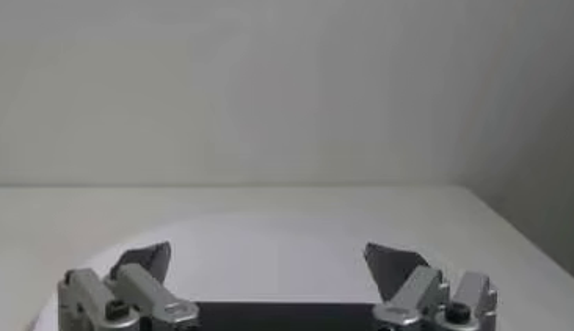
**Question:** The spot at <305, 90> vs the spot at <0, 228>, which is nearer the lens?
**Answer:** The spot at <0, 228>.

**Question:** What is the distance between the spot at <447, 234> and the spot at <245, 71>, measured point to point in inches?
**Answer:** 11.3 inches.

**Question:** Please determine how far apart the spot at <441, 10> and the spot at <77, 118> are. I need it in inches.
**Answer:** 17.9 inches.

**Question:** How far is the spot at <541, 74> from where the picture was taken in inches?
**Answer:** 25.0 inches.

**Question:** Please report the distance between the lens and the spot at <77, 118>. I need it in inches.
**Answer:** 24.1 inches.

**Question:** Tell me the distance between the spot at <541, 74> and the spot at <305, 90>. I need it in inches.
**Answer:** 11.2 inches.

